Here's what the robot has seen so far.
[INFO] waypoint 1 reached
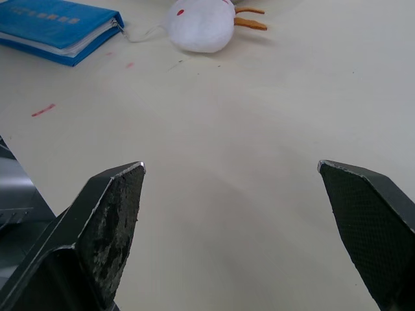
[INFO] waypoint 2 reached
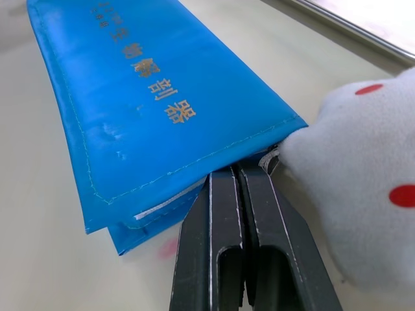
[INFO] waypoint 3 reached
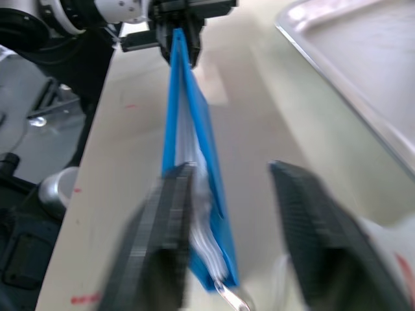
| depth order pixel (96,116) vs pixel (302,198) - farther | pixel (96,116) |
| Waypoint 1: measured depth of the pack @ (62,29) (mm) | 280 |
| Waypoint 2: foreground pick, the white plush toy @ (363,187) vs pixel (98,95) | white plush toy @ (363,187) |
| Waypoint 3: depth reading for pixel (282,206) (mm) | 86 |
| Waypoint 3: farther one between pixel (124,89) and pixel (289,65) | pixel (124,89) |
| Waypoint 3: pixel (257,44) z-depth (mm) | 311 |
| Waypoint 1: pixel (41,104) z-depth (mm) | 238 |
